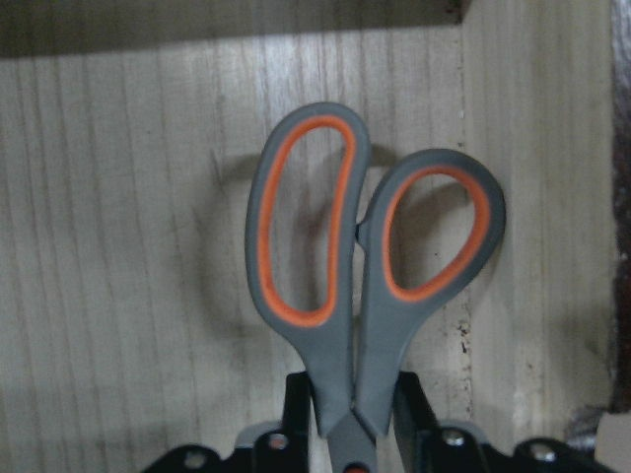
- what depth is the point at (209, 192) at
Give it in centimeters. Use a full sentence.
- The distance from the camera to the point at (209, 192) is 17.0 centimeters.
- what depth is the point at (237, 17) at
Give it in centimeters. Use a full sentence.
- The distance from the camera to the point at (237, 17) is 16.3 centimeters.
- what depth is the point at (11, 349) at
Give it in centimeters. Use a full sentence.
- The distance from the camera to the point at (11, 349) is 17.5 centimeters.
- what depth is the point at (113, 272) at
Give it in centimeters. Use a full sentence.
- The distance from the camera to the point at (113, 272) is 17.2 centimeters.
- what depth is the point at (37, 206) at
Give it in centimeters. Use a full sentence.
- The distance from the camera to the point at (37, 206) is 17.0 centimeters.
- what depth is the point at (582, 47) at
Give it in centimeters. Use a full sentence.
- The distance from the camera to the point at (582, 47) is 10.8 centimeters.
